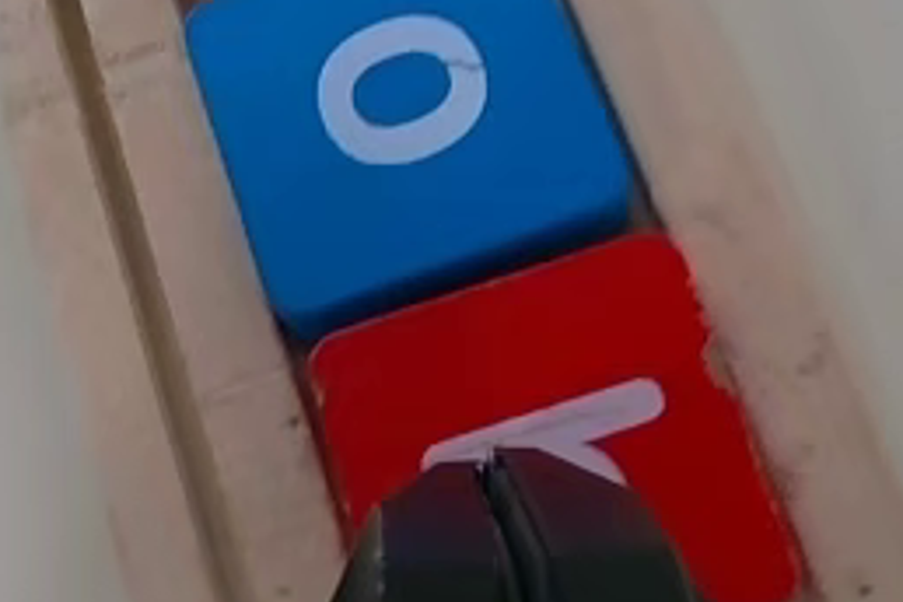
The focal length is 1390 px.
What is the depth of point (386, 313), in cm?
11.7
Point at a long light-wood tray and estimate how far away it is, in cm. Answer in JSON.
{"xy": [222, 512], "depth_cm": 11.7}
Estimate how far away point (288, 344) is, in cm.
11.9
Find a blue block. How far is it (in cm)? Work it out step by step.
Location: (404, 92)
Endpoints: (231, 176), (580, 50)
Size in pixels = √((580 − 231)² + (176 − 50)²) = 371 px
Real size ≈ 3.2 cm
Distance = focal length × real size / size in pixels = 1390 × 3.2 / 371 = 12.0 cm
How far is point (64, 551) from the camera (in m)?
0.130
